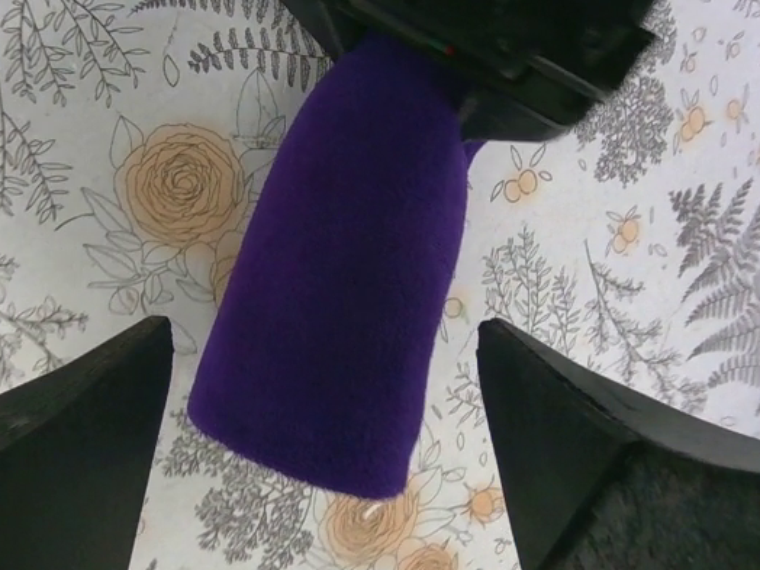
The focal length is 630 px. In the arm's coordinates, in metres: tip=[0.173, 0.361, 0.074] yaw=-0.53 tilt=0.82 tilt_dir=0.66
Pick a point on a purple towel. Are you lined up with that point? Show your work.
Purple towel: at (309, 386)
Going straight down, the gripper lands at: (314, 324)
Error right in the picture ~ -0.003 m
Error up in the picture ~ -0.015 m
Picture right, in the arm's axes = (cos(yaw), sin(yaw)) = (cos(-0.53), sin(-0.53)) = (0.863, -0.506)
Picture up, in the arm's axes = (-sin(yaw), cos(yaw)) = (0.506, 0.863)
Move = error right * picture right + error up * picture up = -0.003 * (0.863, -0.506) + (-0.015) * (0.506, 0.863) = (-0.010, -0.011) m
Target = tip + move = (0.173, 0.361) + (-0.010, -0.011) = (0.163, 0.350) m
Length of the move = sqrt((-0.010)**2 + (-0.011)**2) = 0.015 m
Lined up (within 0.02 m)? 0.015 < 0.02, so yes
